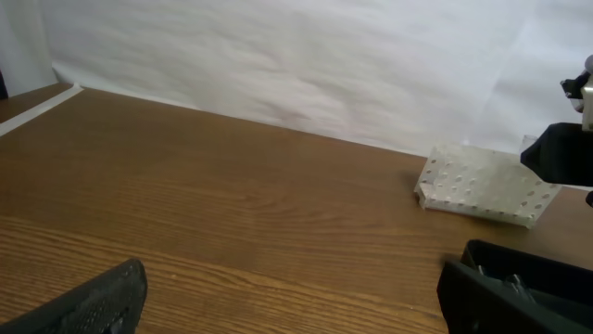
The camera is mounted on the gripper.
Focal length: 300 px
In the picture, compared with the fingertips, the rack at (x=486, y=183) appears higher.
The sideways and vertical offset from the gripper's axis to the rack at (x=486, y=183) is 27 cm right and 14 cm down.
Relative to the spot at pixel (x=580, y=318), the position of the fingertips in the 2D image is higher.
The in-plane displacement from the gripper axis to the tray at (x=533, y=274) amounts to 26 cm right and 18 cm down.
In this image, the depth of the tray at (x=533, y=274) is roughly 34 cm.
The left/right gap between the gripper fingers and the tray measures 26 cm right.
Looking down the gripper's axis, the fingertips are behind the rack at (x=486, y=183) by 33 cm.
